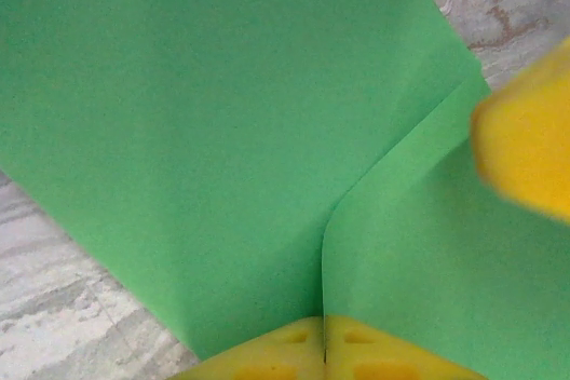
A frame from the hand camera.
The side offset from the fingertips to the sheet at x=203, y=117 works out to 1 inch to the left.
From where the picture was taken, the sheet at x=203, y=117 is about 3 inches away.
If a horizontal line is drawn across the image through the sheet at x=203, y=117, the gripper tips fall below it.
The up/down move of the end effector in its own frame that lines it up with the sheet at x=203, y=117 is 2 inches up.
